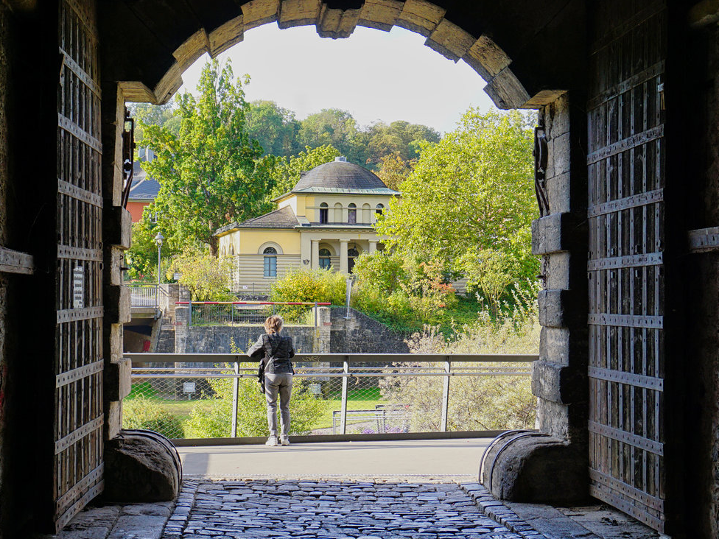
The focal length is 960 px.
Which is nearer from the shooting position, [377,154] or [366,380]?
[366,380]

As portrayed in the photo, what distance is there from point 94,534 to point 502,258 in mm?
23435

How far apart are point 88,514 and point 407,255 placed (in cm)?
2475

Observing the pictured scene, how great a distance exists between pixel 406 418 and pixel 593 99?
6.51m

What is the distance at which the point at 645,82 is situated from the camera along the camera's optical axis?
570cm

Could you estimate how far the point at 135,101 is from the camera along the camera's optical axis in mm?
6904

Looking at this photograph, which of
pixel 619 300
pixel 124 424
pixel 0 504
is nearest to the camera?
pixel 0 504

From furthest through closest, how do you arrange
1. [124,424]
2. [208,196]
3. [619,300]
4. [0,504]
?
[208,196]
[124,424]
[619,300]
[0,504]

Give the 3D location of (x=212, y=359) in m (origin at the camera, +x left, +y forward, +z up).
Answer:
(1.55, 10.08, -0.95)

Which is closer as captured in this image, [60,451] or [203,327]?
[60,451]

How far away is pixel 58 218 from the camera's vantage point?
5.28 meters

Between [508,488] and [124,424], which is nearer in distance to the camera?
[508,488]

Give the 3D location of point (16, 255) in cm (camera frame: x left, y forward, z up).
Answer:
(172, 479, 7)

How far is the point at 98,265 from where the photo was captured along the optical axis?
6371 mm

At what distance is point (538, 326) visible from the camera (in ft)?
46.6

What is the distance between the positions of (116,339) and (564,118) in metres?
3.51

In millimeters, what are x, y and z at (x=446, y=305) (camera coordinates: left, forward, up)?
(-2637, 29582, -1094)

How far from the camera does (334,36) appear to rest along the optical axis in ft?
24.9

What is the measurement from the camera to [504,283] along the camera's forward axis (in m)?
28.0

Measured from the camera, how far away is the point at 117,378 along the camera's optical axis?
6.67m

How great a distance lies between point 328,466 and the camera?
8372 millimetres

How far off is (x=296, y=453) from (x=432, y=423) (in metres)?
4.03

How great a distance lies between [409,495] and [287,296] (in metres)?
22.3
